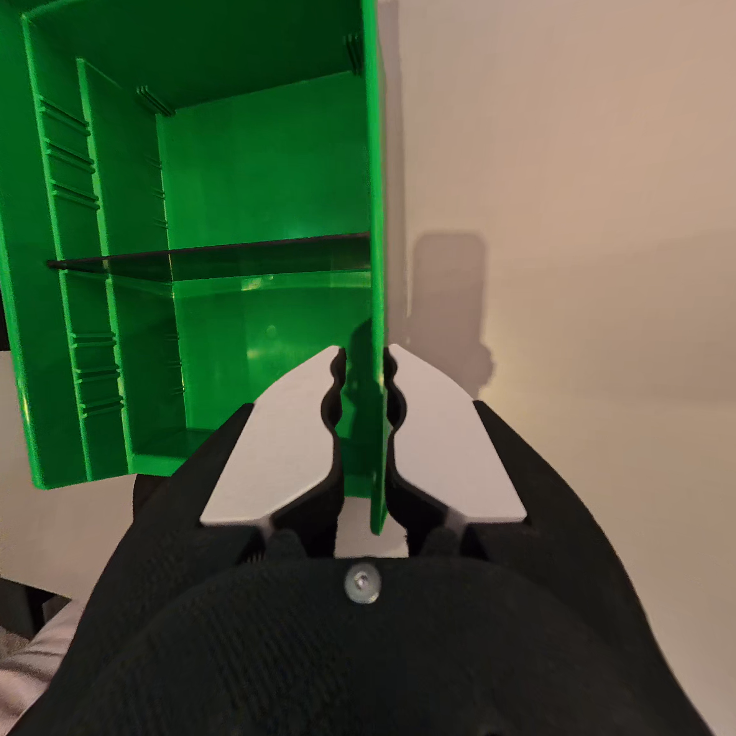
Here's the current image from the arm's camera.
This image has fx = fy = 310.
Question: How far away from the viewer does point x=346, y=427 sit? (Unit: meters)
Answer: 0.242

Question: 0.3 meters: is point x=705, y=376 farther than that from the camera? Reply YES or NO.
Answer: NO

Question: Estimate the distance from the camera to point x=275, y=378. (Unit: meters)
Answer: 0.250

Question: Farther one, point x=420, y=513 or point x=299, y=688?
Answer: point x=420, y=513

Question: Find the real distance, not the image one, between point x=420, y=513 and point x=730, y=46. (Unit: meters)
Answer: 0.291

